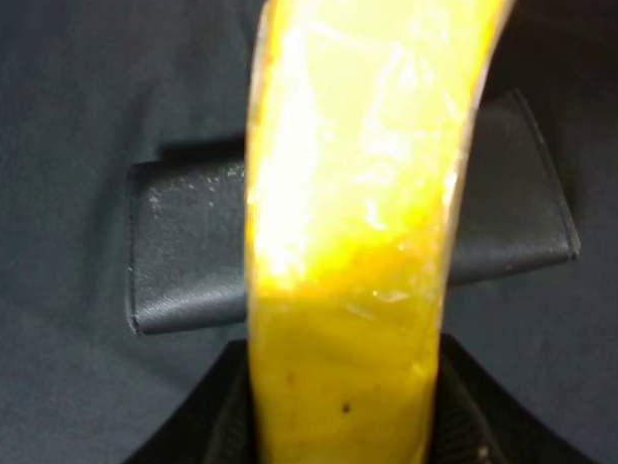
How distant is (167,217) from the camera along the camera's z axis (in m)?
0.252

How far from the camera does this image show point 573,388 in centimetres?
28.4

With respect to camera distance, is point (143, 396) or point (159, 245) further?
point (143, 396)

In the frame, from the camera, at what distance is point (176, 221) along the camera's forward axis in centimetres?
25.1

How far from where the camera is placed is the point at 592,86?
26.7 cm

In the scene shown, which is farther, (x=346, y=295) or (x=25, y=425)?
(x=25, y=425)

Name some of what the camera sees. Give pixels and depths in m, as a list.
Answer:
- banana [350,221]: 0.089 m
- case [177,240]: 0.250 m

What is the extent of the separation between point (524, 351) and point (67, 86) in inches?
9.49

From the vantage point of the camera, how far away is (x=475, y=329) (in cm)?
28.3

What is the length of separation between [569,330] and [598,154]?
0.079 metres

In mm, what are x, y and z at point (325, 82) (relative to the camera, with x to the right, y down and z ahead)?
(2, -21, 87)

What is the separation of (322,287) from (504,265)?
175 millimetres

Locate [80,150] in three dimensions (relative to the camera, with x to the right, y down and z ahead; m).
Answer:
(-0.105, -0.037, 0.284)

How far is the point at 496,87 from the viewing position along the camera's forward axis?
0.270 meters

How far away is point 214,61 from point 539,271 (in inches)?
6.86

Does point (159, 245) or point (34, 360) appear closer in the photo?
point (159, 245)

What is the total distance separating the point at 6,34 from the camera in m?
0.279

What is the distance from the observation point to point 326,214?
0.089m
